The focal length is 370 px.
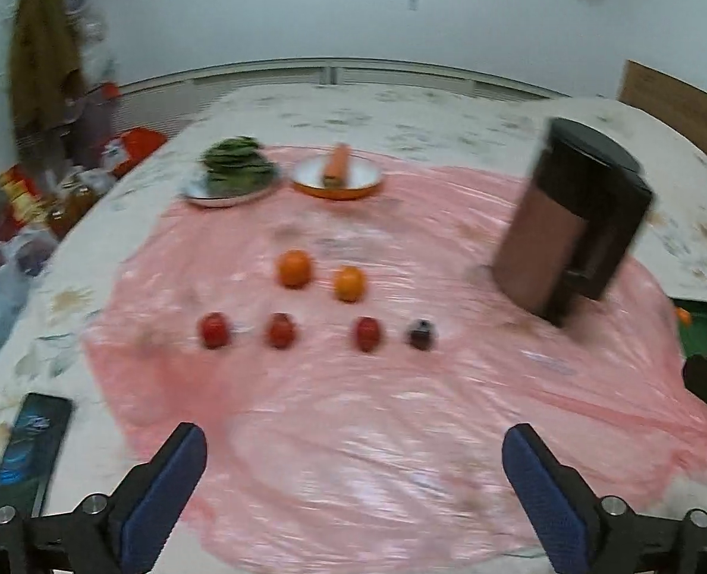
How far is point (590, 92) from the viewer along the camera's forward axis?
1796 millimetres

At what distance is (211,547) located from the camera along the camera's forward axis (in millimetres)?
197

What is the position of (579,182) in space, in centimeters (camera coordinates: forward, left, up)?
(32.6, -24.0, 11.7)

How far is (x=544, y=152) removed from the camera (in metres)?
0.36

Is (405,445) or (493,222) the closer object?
(405,445)

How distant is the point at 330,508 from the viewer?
23.1cm

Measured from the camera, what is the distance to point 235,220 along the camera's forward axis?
1.747 ft

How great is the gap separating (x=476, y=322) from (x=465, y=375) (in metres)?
0.08

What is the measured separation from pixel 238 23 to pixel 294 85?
763 millimetres

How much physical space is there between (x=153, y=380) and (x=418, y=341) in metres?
0.27

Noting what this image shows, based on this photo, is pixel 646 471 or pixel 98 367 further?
pixel 98 367

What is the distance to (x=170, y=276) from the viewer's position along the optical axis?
0.43m

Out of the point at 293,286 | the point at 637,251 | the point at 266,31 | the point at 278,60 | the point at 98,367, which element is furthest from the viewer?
the point at 278,60

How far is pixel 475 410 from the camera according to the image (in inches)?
11.77

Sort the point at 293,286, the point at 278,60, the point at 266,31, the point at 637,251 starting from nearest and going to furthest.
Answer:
the point at 293,286, the point at 637,251, the point at 266,31, the point at 278,60

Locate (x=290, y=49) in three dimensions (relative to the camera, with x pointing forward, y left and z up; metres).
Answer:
(1.704, 0.343, 1.340)

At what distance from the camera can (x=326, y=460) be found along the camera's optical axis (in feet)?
0.86

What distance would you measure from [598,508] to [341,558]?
20.9 cm

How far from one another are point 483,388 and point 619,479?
169 mm

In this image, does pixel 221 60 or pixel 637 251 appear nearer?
pixel 637 251

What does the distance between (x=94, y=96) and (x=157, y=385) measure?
2119 mm

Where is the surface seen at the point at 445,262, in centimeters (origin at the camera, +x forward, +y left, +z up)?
(48.1, -12.3, 3.4)

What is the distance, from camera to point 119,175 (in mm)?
1596
